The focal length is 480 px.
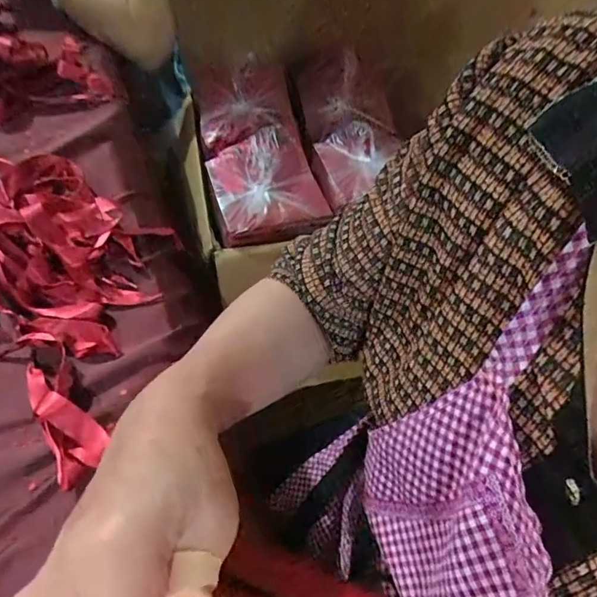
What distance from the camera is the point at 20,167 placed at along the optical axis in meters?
0.538

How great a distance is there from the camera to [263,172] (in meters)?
0.649

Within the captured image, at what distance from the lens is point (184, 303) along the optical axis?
465mm

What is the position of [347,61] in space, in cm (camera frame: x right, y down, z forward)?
(7.6, -36.4, 75.7)

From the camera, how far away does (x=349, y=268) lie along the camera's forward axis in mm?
314

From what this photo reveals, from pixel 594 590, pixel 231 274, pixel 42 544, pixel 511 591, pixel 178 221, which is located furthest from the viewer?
pixel 178 221

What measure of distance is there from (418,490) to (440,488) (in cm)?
1.9

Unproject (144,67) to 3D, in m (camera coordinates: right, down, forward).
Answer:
(-0.284, -0.426, 0.907)

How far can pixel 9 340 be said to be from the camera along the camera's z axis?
419 millimetres

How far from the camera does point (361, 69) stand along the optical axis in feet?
2.591

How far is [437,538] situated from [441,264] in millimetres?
153

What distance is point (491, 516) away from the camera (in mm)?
212

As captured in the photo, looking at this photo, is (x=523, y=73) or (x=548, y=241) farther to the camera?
(x=523, y=73)

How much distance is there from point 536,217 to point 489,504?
12.8 cm

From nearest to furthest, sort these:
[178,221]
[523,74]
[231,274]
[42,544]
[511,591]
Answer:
[511,591]
[523,74]
[42,544]
[231,274]
[178,221]

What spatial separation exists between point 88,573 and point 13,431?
268mm

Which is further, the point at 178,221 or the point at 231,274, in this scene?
the point at 178,221

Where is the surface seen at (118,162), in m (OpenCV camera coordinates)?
(-0.249, -0.186, 0.668)

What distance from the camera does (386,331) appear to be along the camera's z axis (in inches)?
12.29

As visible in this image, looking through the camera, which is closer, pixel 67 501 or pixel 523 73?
pixel 523 73

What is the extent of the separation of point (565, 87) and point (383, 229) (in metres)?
0.115

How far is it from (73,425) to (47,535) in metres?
0.076

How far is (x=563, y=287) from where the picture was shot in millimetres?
189
